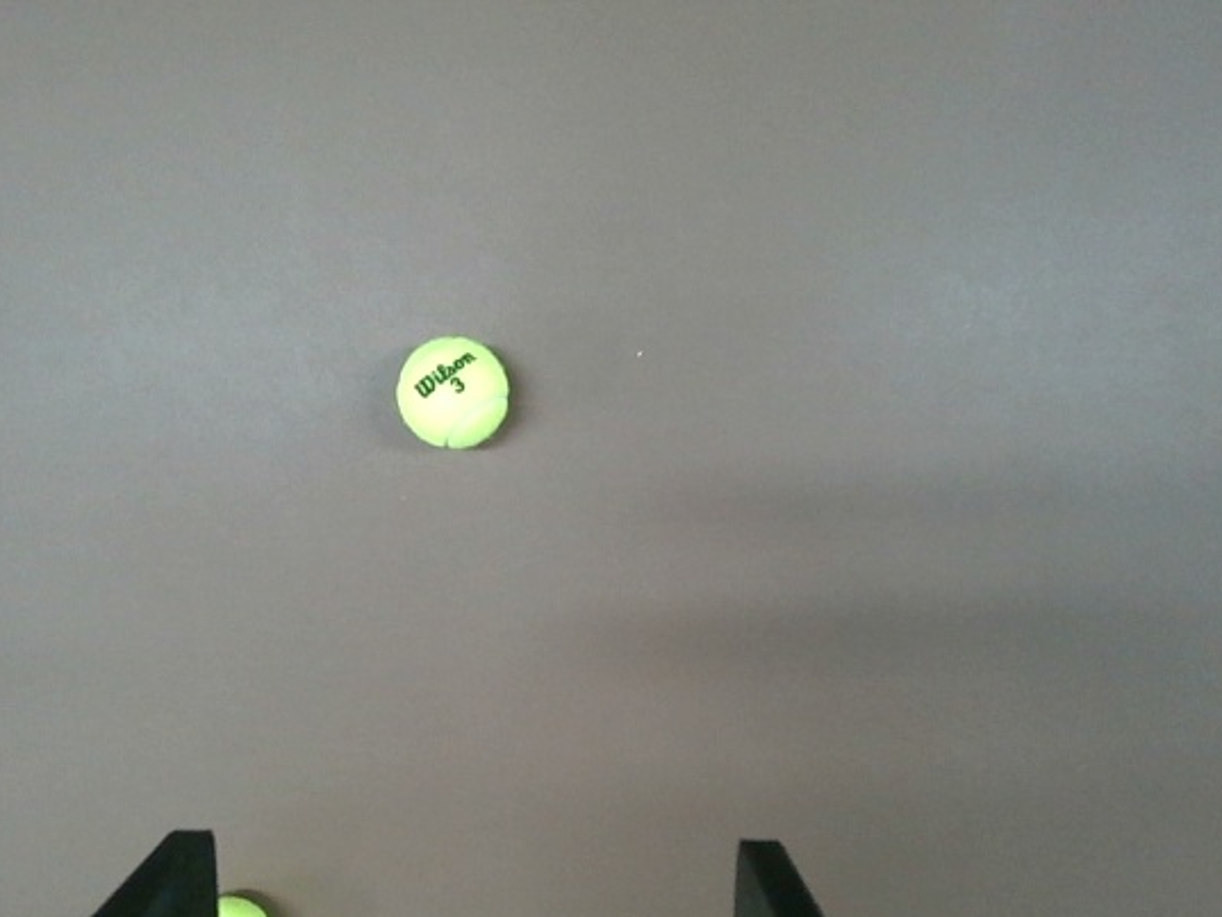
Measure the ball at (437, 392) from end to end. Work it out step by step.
True span: about 6.8 cm
Edge pixels: (397, 392), (508, 392)
Span in pixels = 508 - 397 = 111 px
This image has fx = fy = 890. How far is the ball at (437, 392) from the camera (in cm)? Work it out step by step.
Depth = focal length * true span / span in pixels = 890 * 6.8 / 111 = 54.5 cm
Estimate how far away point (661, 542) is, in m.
0.601
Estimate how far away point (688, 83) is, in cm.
55.1
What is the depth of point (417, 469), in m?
0.596
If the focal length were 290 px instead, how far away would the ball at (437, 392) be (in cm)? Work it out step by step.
Depth = focal length * true span / span in pixels = 290 * 6.8 / 111 = 17.8 cm
